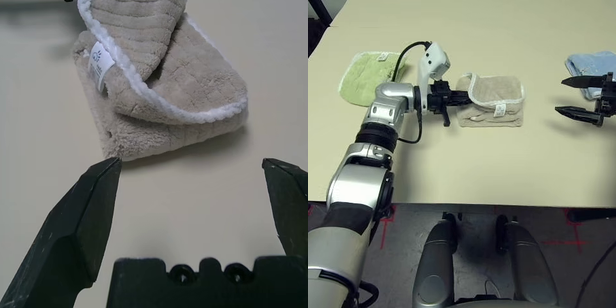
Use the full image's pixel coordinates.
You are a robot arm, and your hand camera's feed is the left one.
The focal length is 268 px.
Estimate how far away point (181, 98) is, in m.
0.223
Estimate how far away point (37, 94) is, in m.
0.240
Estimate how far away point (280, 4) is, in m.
0.448
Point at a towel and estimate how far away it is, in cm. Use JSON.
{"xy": [167, 83], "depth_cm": 23.5}
